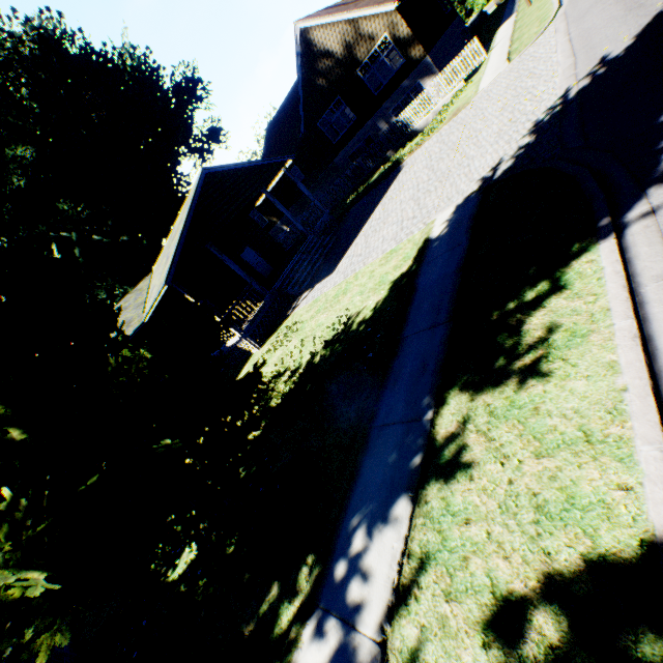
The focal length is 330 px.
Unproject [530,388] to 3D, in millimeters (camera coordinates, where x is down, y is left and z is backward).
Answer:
(596, -2067, -3436)

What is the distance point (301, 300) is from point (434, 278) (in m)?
8.59

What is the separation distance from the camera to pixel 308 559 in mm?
4391

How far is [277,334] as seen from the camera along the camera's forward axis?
46.0 ft

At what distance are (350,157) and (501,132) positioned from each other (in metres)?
24.3

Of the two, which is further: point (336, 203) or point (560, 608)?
point (336, 203)

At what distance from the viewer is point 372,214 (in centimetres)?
1505

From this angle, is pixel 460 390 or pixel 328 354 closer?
pixel 460 390

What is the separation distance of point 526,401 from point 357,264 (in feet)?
29.0

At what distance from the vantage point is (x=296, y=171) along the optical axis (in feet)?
159

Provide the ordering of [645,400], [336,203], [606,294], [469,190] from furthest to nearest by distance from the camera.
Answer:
[336,203] > [469,190] > [606,294] > [645,400]

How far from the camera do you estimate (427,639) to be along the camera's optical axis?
2686 millimetres

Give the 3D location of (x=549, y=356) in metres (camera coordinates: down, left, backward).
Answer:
(0.27, -2.31, -3.52)

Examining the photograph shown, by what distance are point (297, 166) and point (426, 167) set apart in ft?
88.7

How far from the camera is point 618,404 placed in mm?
2746

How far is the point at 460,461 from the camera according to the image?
3.50 metres

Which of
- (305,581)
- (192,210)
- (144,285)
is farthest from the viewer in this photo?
(144,285)

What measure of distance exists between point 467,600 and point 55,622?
5.02m

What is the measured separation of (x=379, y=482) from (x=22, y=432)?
377 centimetres

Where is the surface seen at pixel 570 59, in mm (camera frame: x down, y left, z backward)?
(-7325, -6432, -8930)

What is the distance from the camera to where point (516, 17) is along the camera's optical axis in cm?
2022

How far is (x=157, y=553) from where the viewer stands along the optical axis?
3.73 m

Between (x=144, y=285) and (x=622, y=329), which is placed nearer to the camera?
(x=622, y=329)
